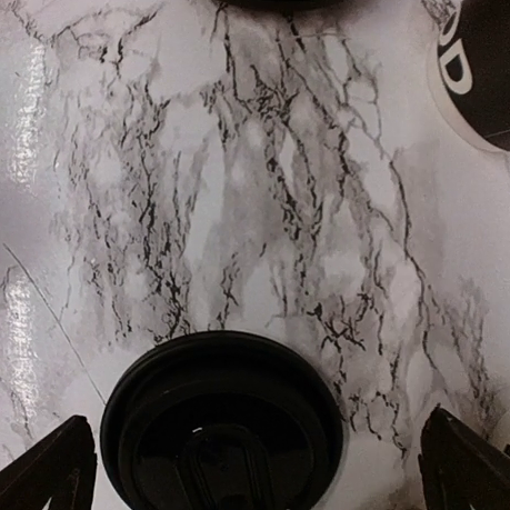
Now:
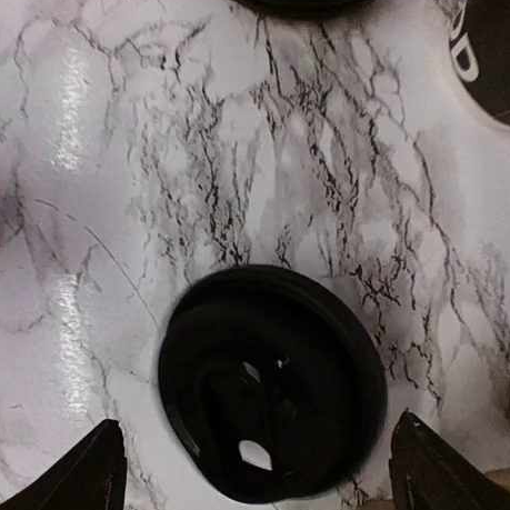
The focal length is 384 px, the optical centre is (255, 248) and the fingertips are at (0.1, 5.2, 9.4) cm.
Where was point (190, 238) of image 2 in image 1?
[120, 264]
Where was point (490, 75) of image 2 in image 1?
[486, 88]
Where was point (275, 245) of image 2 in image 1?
[219, 277]
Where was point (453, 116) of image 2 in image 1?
[437, 133]
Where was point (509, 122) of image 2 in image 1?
[500, 144]
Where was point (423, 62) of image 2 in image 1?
[406, 70]
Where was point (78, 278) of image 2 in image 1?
out of view
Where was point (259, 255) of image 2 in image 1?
[200, 288]
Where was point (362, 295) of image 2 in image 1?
[321, 338]
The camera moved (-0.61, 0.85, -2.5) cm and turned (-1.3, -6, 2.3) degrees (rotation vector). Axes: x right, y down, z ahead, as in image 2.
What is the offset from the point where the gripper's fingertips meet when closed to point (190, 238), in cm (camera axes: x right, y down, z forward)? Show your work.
Match in image 1: (120, 264)
Lens distortion: too large to triangulate
Estimated depth ≈ 15.6 cm
Right of the camera = (x - centre x) × depth / focal length = (190 - 255) × 15.6 / 384 = -2.6 cm
Down from the camera = (y - centre y) × depth / focal length = (238 - 248) × 15.6 / 384 = -0.4 cm
Offset = (right, down, depth) - fingertips = (-2.6, -0.4, 15.6) - (0.1, 5.2, 9.4) = (-2.7, -5.6, 6.2) cm
Would closing now pinch that exact spot? no
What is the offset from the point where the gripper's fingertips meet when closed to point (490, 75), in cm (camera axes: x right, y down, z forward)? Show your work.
Match in image 1: (486, 88)
Lens distortion: too large to triangulate
Estimated depth ≈ 12.1 cm
Right of the camera ≈ 9.3 cm
Down from the camera ≈ -6.8 cm
Offset = (right, down, depth) - fingertips = (9.3, -6.8, 12.1) - (0.1, 5.2, 9.4) = (9.2, -12.0, 2.7) cm
Would closing now pinch that exact spot? no
